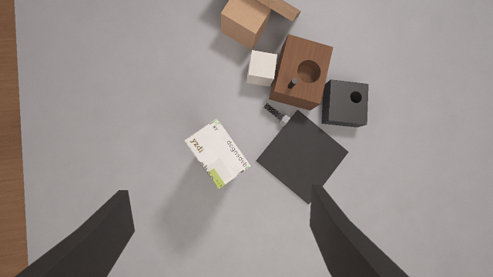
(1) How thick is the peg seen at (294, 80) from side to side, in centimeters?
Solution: 0.8 cm.
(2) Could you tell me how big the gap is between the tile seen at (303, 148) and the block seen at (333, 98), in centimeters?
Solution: 0.9 cm.
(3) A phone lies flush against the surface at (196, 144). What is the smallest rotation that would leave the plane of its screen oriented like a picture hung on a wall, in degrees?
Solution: 90°.
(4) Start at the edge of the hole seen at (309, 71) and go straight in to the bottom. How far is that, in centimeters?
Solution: 2.1 cm.
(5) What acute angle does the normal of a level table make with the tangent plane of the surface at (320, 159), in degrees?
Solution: 90°.
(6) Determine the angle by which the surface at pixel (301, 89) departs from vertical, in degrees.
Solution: 90°.
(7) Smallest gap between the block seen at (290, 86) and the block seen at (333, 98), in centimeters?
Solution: 1.2 cm.
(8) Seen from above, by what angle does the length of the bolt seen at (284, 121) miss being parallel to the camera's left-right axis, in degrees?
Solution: 37°.
